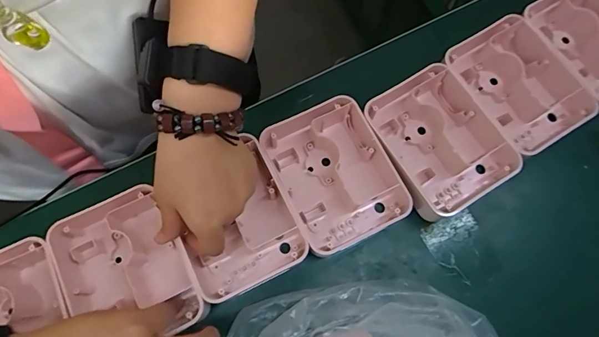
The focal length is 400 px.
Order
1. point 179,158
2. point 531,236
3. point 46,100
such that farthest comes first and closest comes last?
point 531,236, point 46,100, point 179,158

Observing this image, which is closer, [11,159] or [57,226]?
[57,226]

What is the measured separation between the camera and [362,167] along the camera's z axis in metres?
0.391

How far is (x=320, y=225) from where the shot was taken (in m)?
0.380

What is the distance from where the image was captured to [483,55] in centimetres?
41.7

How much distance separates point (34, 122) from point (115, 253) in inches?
5.18

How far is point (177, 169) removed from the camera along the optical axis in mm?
287

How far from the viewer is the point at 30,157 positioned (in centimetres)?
39.0

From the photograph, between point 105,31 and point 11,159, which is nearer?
point 105,31

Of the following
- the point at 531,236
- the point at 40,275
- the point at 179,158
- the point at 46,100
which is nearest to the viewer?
the point at 179,158

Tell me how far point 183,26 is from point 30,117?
156mm

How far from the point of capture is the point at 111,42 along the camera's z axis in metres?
0.315

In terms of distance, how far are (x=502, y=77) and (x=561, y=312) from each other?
16.63 inches

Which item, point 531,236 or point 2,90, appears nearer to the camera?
point 2,90

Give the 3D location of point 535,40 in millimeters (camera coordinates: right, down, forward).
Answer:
(236, -128, 401)

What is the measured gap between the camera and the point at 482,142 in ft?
1.297

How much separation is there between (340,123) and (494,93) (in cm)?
16.5

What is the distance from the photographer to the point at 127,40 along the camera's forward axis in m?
0.325

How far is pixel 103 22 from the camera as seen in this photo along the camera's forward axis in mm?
300

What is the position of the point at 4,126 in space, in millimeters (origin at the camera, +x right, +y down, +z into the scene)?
(-242, -35, 329)

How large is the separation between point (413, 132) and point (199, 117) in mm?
226

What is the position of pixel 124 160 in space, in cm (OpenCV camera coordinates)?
(-20.5, -0.9, 46.8)

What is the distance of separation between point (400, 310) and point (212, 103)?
21.0 cm
